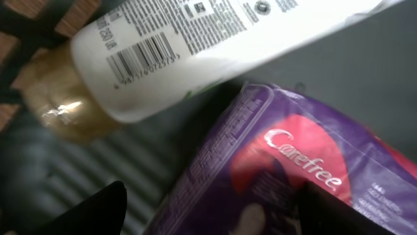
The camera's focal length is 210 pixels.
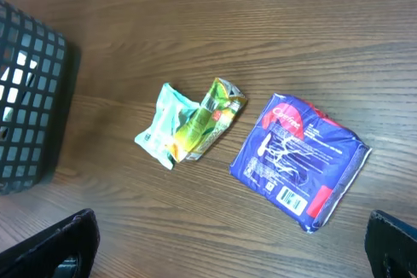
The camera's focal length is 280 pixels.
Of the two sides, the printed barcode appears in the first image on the left.
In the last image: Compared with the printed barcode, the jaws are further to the left in the image.
